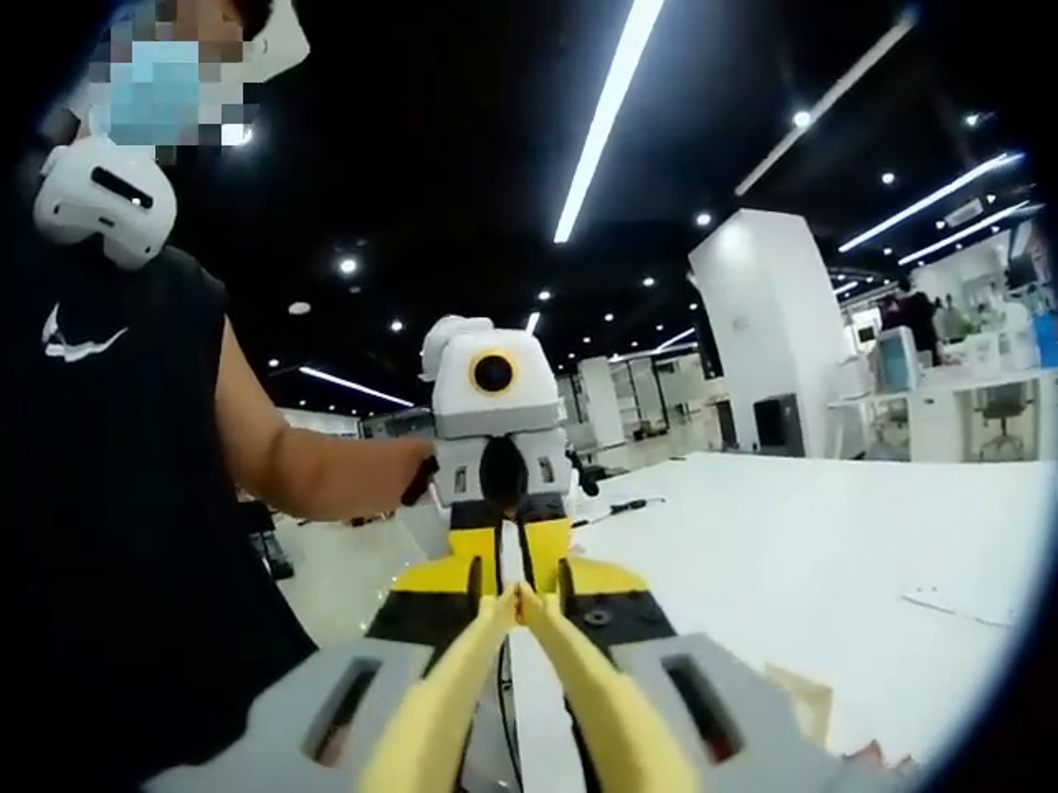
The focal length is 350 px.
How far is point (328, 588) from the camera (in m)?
2.628
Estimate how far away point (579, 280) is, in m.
3.744
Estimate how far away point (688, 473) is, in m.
1.451
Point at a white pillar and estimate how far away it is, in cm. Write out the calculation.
Pixel: (604, 412)
Edges: (593, 359), (611, 447)
Size in pixels = sqrt((611 - 593)^2 + (447 - 359)^2) = 90 px
Real size: about 145.9 cm
Distance from the camera = focal length * real size / size in pixels = 350 * 145.9 / 90 = 567.4 cm
